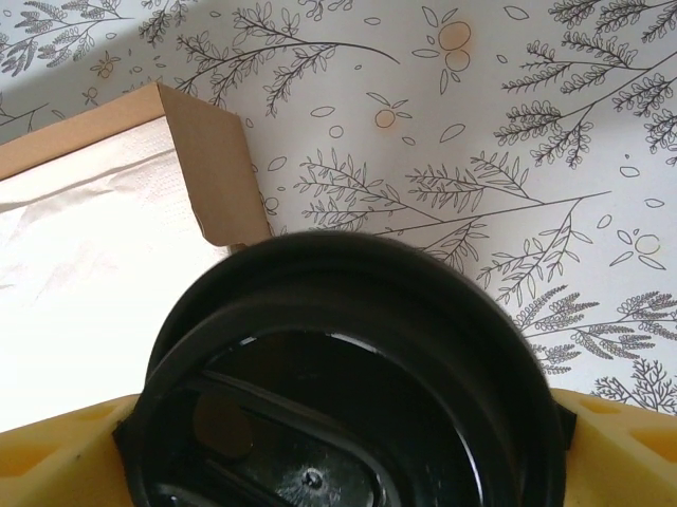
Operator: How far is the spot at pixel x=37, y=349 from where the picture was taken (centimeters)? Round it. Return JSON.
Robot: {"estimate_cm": 19}
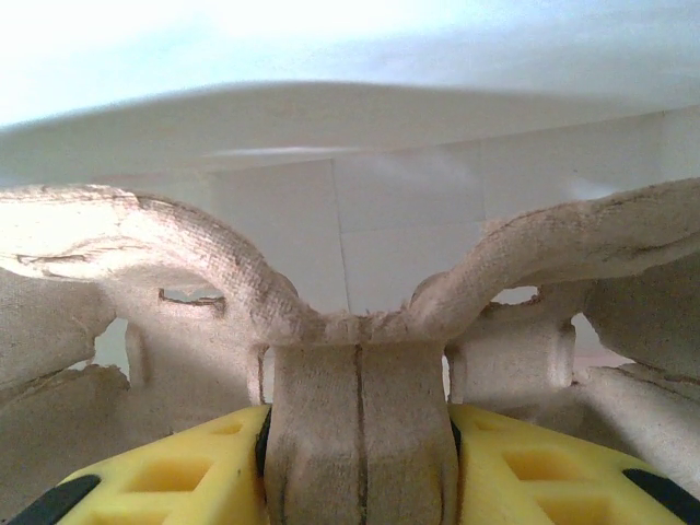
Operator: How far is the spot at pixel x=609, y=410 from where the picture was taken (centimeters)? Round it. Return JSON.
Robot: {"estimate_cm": 10}
